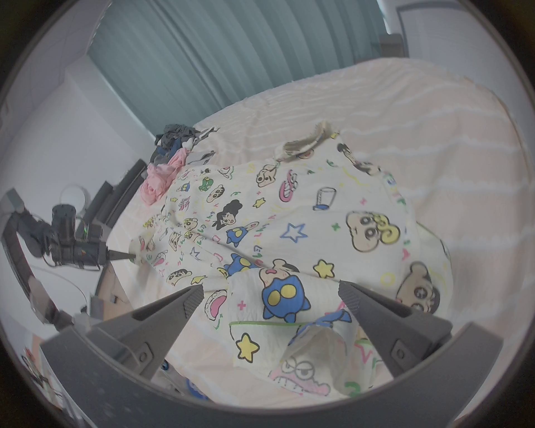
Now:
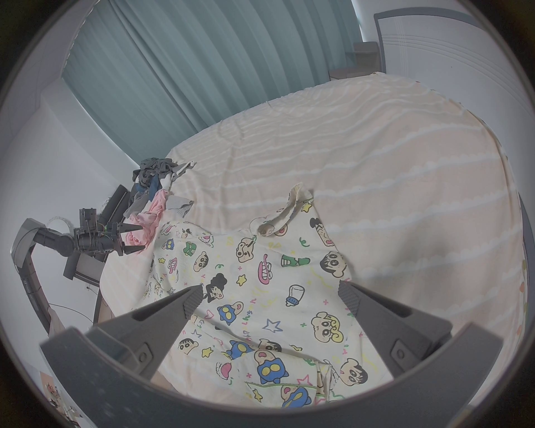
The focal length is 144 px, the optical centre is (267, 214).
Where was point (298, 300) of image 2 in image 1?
[327, 205]
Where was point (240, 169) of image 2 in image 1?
[265, 124]
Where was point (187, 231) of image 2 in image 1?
[206, 170]
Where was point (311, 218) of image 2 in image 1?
[338, 143]
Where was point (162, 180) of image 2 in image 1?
[184, 143]
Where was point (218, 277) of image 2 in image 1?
[232, 203]
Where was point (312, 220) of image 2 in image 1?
[339, 145]
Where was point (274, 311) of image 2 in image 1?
[297, 217]
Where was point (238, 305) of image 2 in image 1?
[253, 224]
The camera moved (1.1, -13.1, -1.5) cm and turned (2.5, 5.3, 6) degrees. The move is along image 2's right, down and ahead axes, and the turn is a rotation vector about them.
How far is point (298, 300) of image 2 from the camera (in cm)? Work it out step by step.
In image 1: (327, 205)
Lens distortion: too large to triangulate
Estimated depth ~ 18.1 cm
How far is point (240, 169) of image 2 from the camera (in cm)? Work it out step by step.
In image 1: (265, 124)
Lens distortion: too large to triangulate
Estimated depth ~ 46.5 cm
